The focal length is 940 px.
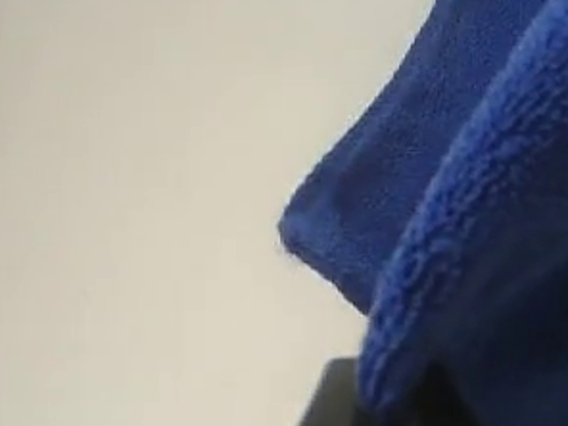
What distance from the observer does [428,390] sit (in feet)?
0.341

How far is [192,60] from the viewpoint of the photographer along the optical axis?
378mm

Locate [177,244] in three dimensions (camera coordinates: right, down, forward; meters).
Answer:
(-0.040, 0.012, 0.364)

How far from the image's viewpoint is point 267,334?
32.2cm

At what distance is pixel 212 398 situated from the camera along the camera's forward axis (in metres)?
0.336

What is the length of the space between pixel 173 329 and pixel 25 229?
12.1 centimetres

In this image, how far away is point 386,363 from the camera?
10.3 centimetres

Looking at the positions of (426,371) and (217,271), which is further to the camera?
(217,271)

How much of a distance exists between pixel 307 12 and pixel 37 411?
203 mm

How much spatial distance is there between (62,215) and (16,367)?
0.224 feet

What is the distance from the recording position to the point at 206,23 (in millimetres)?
376

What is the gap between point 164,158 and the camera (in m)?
0.381

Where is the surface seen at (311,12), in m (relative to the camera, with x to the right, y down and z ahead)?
(0.010, -0.071, 0.334)

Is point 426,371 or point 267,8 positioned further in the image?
point 267,8

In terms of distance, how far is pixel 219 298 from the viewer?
0.342 m

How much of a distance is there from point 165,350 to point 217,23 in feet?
0.415

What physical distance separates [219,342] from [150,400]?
0.133 ft

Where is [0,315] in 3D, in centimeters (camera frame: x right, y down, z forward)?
(-12.7, 4.6, 44.5)

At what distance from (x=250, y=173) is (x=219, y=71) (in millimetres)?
47

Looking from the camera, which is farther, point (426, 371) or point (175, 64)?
point (175, 64)

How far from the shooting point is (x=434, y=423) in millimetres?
96
